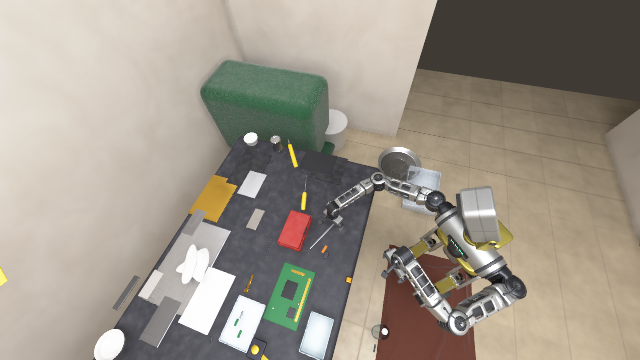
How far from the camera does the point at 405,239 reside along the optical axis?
2230 millimetres

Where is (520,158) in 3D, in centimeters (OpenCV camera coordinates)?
(211.2, -22.6, 262.6)

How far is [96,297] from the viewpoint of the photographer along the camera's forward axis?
1.76 metres

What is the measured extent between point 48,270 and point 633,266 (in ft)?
13.62

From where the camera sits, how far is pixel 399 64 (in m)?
2.15

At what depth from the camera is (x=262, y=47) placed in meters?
2.45

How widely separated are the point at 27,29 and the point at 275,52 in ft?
5.55

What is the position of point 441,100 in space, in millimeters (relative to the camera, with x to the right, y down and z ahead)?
(1533, -1003, 3145)

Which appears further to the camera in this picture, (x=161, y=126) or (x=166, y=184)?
(x=166, y=184)

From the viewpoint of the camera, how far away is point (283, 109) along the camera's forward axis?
6.628ft

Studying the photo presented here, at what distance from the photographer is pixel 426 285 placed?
3.022ft

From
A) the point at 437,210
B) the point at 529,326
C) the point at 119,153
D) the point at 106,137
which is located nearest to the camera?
the point at 437,210

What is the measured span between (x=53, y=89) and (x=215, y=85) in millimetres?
1072

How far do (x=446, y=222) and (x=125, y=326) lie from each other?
1706 millimetres

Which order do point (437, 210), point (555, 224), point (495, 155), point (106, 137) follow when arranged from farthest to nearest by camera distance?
1. point (495, 155)
2. point (555, 224)
3. point (106, 137)
4. point (437, 210)

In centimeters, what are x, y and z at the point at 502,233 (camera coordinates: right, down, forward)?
(80.5, 23.6, 110.0)

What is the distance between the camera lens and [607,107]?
2.95m

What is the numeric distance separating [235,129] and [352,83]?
4.053ft

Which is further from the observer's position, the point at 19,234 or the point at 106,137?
the point at 106,137

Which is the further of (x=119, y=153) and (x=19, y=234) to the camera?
(x=119, y=153)

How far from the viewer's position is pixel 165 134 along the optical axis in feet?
6.45

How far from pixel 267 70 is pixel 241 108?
0.44 metres

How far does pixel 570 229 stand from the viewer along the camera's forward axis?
220.5 cm
